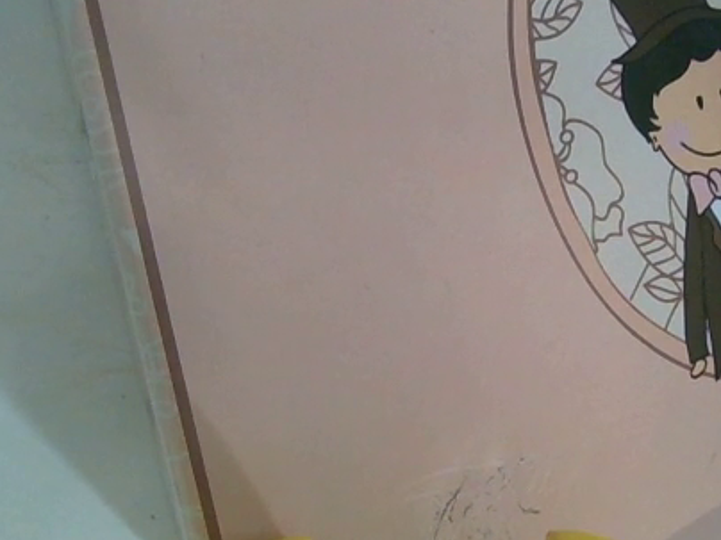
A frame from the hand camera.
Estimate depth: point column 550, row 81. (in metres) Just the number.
0.109

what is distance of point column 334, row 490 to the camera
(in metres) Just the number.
0.095

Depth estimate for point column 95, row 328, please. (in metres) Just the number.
0.167

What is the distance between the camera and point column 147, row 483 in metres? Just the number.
0.168

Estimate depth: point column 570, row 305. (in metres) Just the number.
0.109

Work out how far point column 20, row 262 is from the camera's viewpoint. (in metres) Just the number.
0.162

